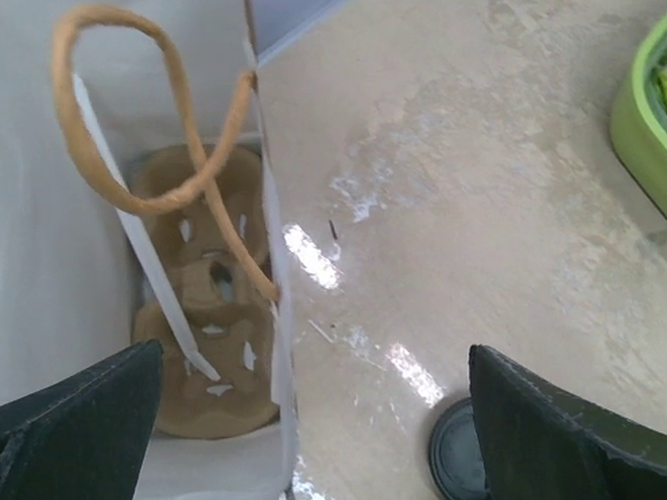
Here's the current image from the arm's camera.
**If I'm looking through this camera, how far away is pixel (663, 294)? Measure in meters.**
About 0.443 m from the camera.

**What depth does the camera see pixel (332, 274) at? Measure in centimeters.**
Close to 43.2 cm.

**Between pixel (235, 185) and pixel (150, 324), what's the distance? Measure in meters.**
I'd say 0.132 m.

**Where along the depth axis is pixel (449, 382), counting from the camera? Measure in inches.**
16.5 in or so.

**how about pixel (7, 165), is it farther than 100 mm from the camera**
yes

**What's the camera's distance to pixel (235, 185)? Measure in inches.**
Around 17.3 in.

